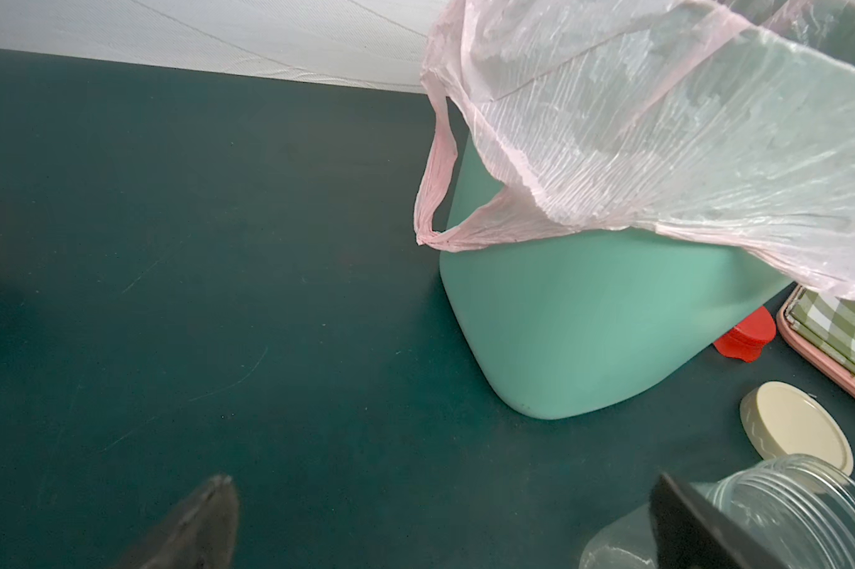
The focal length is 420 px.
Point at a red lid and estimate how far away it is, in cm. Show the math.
Position in the image: (744, 340)
Edges: (727, 356), (773, 321)
Size in pixels = √((773 - 727)² + (356 - 321)²) = 58 px
Physical size ≈ 5.7 cm
Distance = focal length × physical size / size in pixels = 420 × 5.7 / 58 = 41.3 cm
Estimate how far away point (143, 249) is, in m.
0.335
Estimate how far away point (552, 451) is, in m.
0.306
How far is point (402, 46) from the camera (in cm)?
57.0
